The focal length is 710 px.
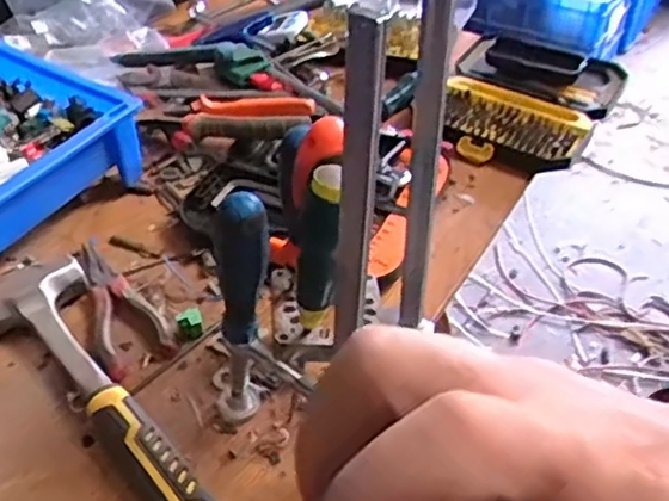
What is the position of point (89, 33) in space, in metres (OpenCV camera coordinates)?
(-0.295, -0.260, 0.851)

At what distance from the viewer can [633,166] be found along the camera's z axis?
171.8cm

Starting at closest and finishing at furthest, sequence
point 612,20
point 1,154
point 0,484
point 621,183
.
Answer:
point 0,484 → point 1,154 → point 621,183 → point 612,20

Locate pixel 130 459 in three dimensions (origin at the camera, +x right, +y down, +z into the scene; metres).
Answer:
(-0.132, 0.136, 0.460)

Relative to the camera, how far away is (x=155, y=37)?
2.819 feet

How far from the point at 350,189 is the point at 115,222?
0.399 metres

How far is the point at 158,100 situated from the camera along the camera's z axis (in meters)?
0.748

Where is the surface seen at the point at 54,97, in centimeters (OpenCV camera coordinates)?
(-26.7, -14.6, 67.5)

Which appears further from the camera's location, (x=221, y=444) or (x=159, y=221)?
(x=159, y=221)

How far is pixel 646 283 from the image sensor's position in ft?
4.679

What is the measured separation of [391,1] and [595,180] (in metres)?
0.778

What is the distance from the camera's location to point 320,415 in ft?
0.498

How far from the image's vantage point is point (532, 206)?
157.5 centimetres

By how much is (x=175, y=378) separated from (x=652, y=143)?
1.617 metres

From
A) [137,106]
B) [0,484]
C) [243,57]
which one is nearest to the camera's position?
[0,484]

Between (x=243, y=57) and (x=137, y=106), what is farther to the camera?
(x=243, y=57)

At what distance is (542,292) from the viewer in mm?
1472

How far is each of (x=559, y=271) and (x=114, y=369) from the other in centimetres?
116.7

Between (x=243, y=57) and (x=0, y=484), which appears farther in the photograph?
(x=243, y=57)

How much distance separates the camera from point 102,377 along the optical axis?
0.515 meters

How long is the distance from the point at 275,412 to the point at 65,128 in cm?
33.2

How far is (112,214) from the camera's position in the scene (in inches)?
26.40

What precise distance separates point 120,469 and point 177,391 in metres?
0.077
